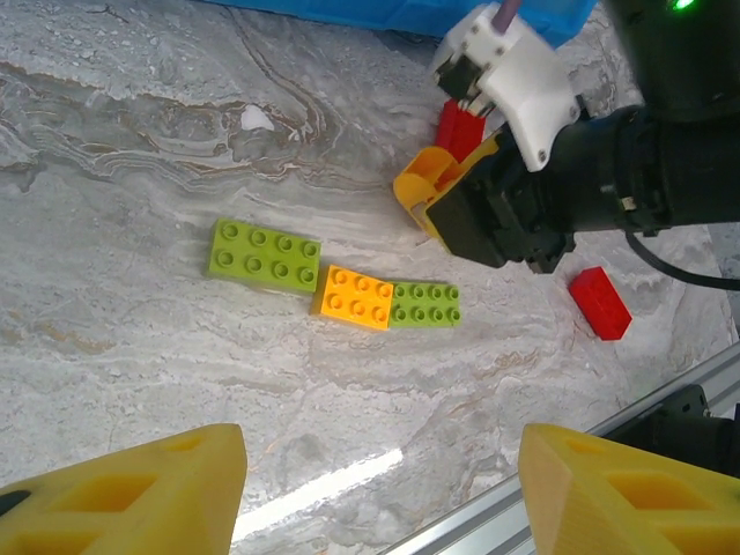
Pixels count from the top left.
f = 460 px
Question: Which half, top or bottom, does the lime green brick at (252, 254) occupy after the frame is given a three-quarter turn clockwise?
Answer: Bottom.

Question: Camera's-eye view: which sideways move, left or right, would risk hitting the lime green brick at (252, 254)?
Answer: Left.

